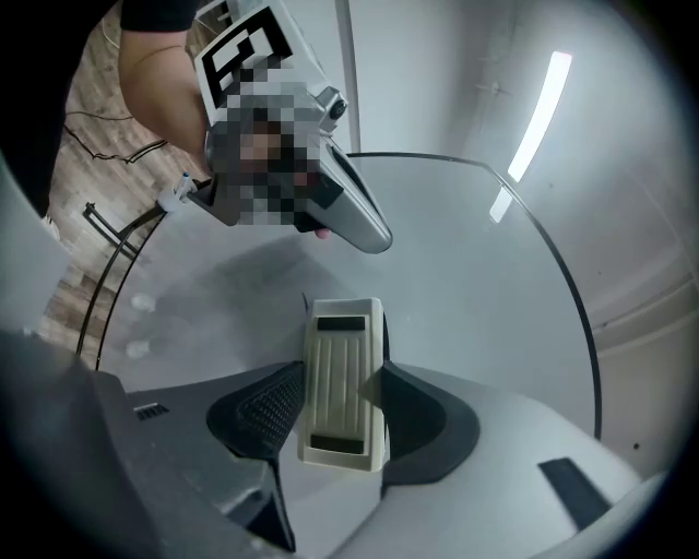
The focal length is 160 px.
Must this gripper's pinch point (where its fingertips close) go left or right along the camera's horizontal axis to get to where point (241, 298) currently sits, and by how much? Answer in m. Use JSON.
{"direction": "left", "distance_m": 0.100}

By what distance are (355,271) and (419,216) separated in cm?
11.4

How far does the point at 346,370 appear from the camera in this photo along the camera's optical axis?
3.59 inches

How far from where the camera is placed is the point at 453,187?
0.223 metres

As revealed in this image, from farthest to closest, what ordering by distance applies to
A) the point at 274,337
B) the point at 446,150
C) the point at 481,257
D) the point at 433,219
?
the point at 446,150 > the point at 433,219 > the point at 481,257 > the point at 274,337

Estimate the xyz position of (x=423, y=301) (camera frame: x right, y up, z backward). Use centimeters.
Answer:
(6.7, -2.0, -13.7)

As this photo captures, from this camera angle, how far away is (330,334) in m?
0.100

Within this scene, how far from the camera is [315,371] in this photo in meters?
0.093

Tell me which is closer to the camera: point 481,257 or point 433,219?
point 481,257

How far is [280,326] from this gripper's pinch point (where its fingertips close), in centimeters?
5.9

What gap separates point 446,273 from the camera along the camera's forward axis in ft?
0.488

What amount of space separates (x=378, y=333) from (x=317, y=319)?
40 mm

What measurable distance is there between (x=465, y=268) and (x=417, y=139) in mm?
2949

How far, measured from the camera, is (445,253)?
160mm

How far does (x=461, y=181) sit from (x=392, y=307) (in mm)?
271

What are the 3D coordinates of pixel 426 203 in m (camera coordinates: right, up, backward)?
(0.109, 0.104, -0.203)

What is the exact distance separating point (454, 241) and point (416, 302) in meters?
0.094

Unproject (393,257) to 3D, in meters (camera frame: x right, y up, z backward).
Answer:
(0.047, 0.022, -0.163)

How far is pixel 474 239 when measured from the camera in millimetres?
167

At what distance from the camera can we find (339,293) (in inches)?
5.77

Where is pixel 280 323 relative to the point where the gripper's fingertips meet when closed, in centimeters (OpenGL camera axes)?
(-5.2, 1.4, -2.8)

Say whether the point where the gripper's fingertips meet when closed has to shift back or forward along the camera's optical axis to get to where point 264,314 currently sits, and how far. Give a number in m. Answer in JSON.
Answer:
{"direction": "forward", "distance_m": 0.033}

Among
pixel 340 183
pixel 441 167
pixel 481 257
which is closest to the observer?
pixel 340 183

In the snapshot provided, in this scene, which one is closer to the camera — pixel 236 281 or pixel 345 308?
pixel 345 308

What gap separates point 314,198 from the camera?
0.089m

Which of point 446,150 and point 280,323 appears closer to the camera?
point 280,323

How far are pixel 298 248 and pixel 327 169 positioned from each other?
0.356 feet
